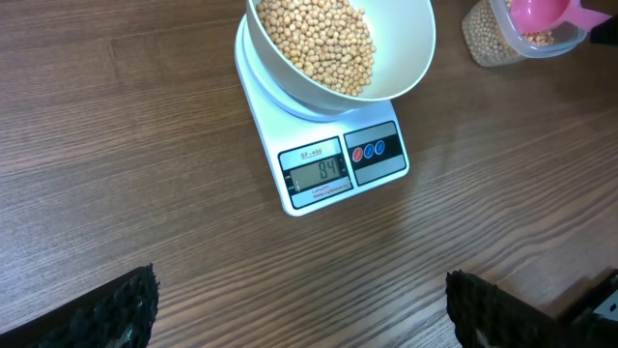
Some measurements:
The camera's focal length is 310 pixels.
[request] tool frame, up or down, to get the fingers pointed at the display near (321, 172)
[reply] Shift down.
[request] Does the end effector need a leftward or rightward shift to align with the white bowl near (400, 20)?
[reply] Right for the white bowl near (400, 20).
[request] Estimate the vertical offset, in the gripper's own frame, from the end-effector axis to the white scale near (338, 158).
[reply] You'd move 5 centimetres down.
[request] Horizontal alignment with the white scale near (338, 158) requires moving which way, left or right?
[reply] The white scale near (338, 158)? right.
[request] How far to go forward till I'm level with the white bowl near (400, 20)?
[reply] 26 centimetres along the approach axis.
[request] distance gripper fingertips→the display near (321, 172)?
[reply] 21 centimetres from the fingertips.
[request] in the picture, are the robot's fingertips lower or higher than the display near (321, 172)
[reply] The robot's fingertips are lower in the picture.
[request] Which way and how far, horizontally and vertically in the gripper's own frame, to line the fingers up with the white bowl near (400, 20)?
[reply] Go 9 centimetres right and 7 centimetres up.
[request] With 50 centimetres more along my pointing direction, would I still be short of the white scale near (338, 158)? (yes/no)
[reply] no
